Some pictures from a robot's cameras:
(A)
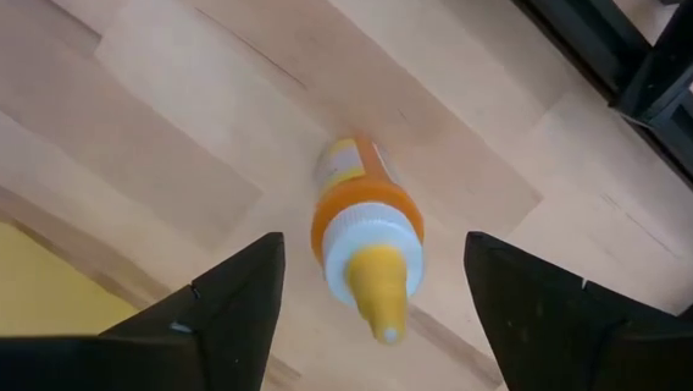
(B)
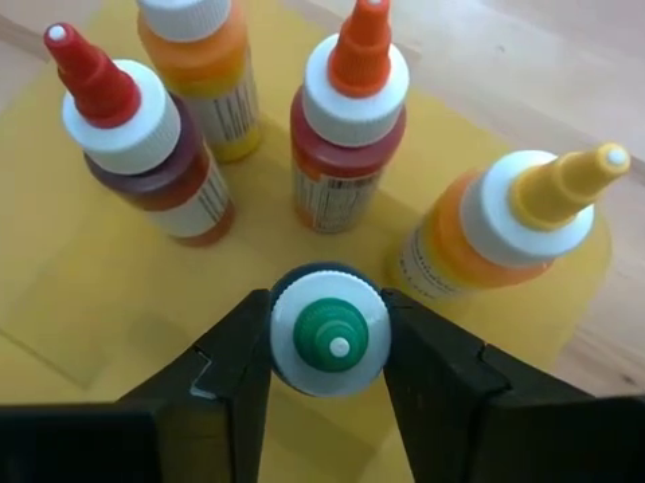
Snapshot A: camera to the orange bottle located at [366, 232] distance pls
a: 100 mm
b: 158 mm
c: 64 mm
a

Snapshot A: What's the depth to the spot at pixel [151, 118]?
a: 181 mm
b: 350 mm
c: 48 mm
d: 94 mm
a

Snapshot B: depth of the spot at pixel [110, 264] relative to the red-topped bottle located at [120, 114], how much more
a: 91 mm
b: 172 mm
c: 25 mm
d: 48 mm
a

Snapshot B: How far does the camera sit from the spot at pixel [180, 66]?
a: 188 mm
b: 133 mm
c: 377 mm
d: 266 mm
b

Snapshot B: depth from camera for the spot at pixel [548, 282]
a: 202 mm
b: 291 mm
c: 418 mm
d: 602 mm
a

